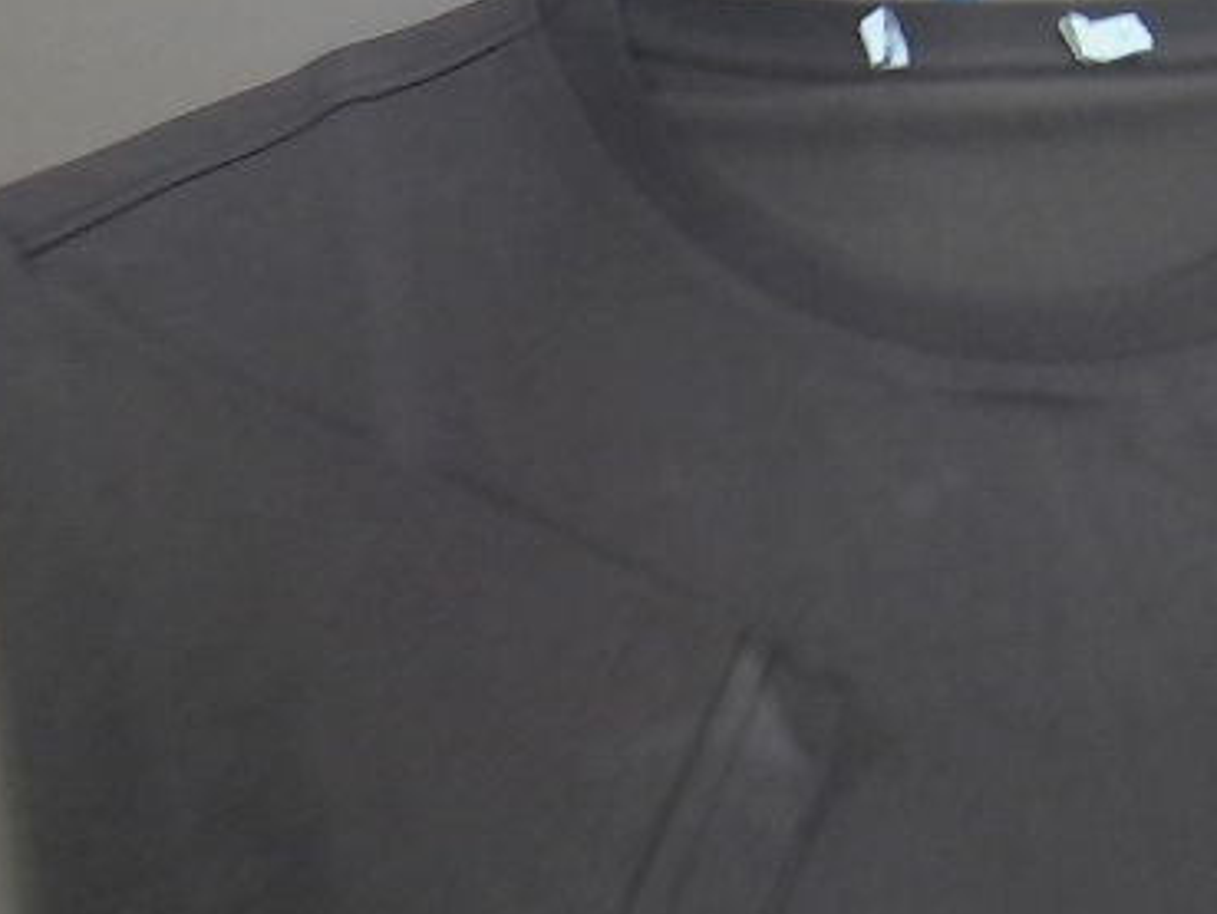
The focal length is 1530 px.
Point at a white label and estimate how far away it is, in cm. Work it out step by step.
Location: (1099, 41)
Opposite edges: (1066, 39), (1152, 39)
Size in the image = 1152 - 1066 = 86 px
Real size ≈ 2.1 cm
Distance from the camera = focal length * real size / size in the image = 1530 * 2.1 / 86 = 37.4 cm
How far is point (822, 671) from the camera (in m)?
0.297
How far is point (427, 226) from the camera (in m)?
0.327
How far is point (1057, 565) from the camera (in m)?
0.311
